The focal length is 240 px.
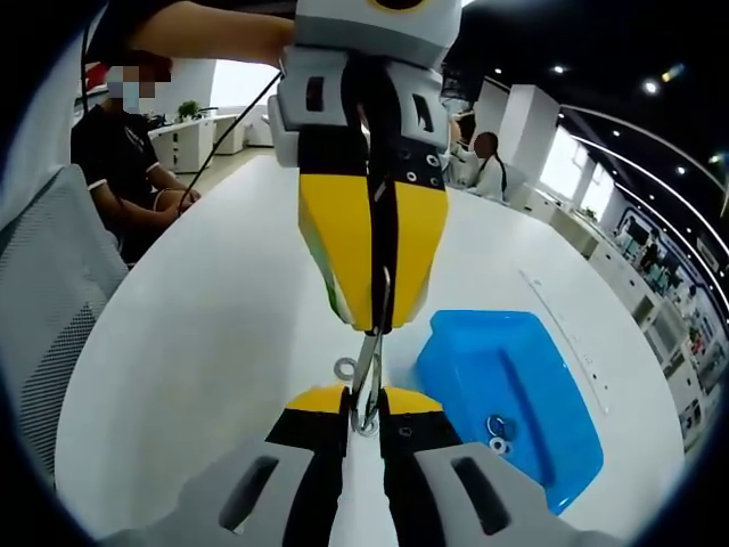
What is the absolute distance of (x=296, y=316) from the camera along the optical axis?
0.197m

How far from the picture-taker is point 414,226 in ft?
0.242

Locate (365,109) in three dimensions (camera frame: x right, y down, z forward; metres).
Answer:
(-0.001, -0.078, 0.092)

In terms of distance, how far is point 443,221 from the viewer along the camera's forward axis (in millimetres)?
77

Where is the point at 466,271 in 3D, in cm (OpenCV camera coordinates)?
(13.9, -0.9, 31.5)

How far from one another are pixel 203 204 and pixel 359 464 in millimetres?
401

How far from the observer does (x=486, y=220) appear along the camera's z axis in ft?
1.762

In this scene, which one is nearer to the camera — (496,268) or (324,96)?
(324,96)

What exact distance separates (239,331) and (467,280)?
0.270m

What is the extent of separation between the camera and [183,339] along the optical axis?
14.7cm

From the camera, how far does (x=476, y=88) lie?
1150mm

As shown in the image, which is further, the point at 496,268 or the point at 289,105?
the point at 496,268

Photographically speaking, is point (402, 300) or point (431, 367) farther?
point (431, 367)

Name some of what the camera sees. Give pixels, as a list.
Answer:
- tweezers (370, 367)

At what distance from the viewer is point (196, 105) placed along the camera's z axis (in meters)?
2.086

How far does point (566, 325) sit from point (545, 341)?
0.188 meters

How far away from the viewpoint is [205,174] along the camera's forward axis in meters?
2.330

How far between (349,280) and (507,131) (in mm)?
4563
